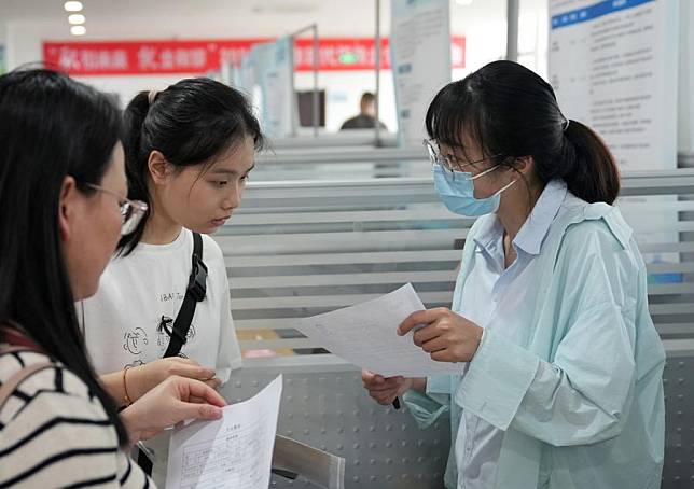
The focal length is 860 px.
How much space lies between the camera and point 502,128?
65.6 inches

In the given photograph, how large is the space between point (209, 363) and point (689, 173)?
132 cm

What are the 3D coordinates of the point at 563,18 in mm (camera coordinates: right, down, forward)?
(880, -920, 3490)

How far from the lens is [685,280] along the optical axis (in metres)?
2.22

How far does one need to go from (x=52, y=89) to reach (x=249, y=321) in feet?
4.01

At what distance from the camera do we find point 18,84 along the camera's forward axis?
0.95 metres

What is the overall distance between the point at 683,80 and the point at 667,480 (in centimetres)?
142

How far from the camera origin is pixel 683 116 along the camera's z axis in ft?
9.53

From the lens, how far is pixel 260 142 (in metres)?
1.77

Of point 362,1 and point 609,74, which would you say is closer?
point 609,74

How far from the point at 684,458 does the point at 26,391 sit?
5.77ft

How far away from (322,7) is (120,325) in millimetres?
13383

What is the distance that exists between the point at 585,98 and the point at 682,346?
4.82 ft

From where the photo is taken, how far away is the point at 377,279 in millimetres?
2119

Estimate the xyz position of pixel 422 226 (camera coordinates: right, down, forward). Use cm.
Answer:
(19, -5, 217)

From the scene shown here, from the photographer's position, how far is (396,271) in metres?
2.14

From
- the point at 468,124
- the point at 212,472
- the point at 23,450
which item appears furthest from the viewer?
the point at 468,124

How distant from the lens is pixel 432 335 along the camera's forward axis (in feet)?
4.91

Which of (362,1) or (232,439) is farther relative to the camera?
(362,1)

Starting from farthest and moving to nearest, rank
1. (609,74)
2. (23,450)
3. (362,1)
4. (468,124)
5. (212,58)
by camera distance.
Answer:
(212,58)
(362,1)
(609,74)
(468,124)
(23,450)

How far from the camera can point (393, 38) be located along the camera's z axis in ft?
17.9

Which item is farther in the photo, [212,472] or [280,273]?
[280,273]

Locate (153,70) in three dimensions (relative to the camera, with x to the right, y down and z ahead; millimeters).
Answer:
(-3750, -3374, 16609)
